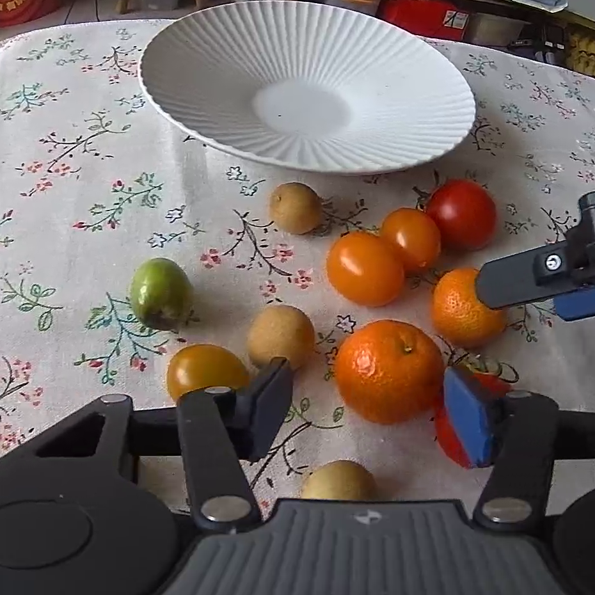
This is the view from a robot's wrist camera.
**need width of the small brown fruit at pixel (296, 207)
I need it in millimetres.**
26 mm

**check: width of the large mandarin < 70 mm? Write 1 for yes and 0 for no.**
1

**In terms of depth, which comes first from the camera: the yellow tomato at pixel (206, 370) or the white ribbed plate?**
The yellow tomato

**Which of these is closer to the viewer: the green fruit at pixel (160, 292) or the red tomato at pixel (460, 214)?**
The green fruit

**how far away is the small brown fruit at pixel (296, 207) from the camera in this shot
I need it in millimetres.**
223 mm

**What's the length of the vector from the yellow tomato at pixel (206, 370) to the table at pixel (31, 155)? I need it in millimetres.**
188 mm

